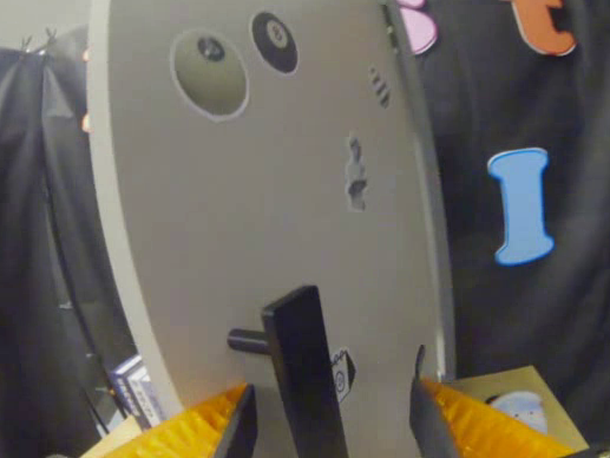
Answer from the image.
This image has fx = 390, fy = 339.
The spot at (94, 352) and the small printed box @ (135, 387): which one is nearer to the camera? the small printed box @ (135, 387)
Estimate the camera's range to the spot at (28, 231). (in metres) around 0.921 m
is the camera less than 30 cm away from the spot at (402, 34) no
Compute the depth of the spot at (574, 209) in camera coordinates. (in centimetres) around 79.2 cm
